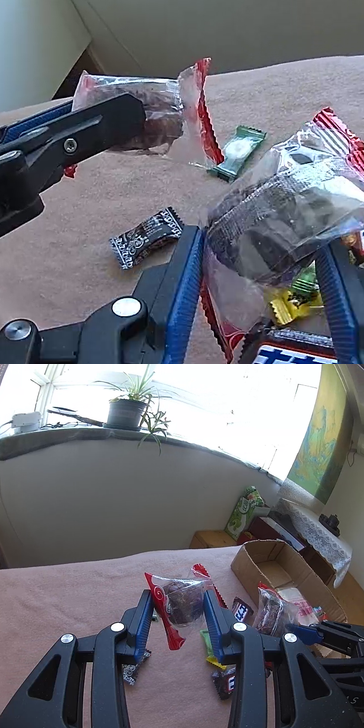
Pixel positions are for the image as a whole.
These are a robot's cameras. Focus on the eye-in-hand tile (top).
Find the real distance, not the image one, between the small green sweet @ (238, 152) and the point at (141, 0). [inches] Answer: About 22.5 inches
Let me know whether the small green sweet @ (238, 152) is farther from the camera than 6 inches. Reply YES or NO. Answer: YES
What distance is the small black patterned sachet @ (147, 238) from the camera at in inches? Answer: About 9.7 inches
